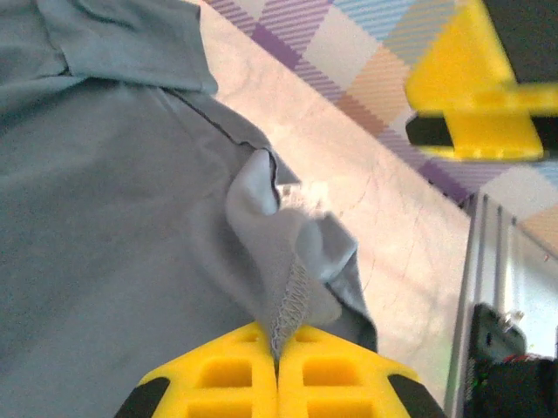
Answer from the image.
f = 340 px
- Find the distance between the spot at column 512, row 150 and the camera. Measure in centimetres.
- 16.8 centimetres.
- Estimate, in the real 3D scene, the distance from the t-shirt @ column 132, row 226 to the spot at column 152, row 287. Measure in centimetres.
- 5.2 centimetres.
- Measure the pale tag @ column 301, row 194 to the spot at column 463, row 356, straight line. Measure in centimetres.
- 23.6 centimetres.
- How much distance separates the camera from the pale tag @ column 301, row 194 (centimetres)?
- 35.7 centimetres.
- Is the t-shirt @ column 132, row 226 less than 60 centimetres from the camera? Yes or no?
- Yes.
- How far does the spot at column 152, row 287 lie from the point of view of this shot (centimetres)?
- 25.1 centimetres.
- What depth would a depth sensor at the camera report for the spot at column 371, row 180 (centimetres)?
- 43.1 centimetres.
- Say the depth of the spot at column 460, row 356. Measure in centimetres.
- 34.8 centimetres.
